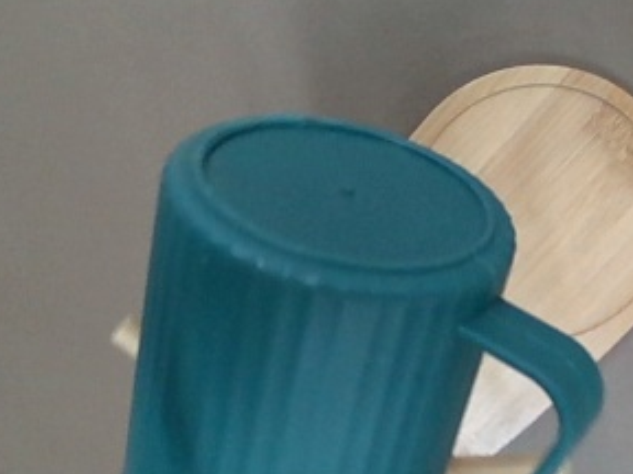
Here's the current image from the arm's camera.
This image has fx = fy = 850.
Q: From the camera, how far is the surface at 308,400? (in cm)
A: 16.7 cm.
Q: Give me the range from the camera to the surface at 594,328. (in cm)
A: 38.9 cm.
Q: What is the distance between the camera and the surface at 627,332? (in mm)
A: 386 mm.
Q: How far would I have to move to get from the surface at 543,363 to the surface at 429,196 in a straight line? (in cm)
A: 4.7 cm.
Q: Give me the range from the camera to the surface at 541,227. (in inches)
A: 15.4 in.
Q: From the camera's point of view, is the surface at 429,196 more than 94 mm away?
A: Yes.
